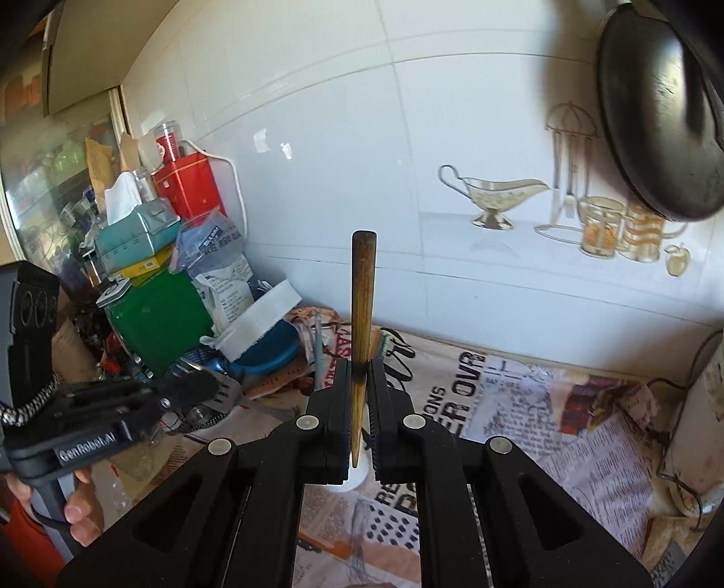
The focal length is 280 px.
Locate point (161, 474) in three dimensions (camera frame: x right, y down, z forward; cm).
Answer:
(-35.6, 32.4, 34.6)

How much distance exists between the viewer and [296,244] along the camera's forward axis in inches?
19.68

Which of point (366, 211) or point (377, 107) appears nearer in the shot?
point (377, 107)

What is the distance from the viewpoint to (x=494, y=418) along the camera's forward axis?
13.99 inches

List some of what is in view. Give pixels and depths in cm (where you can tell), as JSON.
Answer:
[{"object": "red tin", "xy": [185, 185], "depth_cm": 44.9}, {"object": "cup", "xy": [350, 479]}, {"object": "green box", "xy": [153, 316], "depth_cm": 41.8}, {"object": "wooden chopstick", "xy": [360, 316], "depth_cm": 10.3}]

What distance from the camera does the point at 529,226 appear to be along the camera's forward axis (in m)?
0.277

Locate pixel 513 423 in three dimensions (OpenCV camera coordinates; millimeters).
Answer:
(239, 186, 339)

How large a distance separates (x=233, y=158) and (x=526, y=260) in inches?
20.30

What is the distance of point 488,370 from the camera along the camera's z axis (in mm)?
418

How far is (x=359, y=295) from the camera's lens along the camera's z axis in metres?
0.097

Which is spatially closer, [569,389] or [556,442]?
[556,442]

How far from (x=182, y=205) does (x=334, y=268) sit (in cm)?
34.0

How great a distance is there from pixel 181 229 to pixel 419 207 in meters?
0.419

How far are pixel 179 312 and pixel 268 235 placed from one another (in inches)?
9.18

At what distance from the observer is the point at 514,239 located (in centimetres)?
29.7

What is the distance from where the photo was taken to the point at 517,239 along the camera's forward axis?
0.294 metres

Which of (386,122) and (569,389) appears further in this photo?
(569,389)

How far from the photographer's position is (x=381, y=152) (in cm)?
31.9
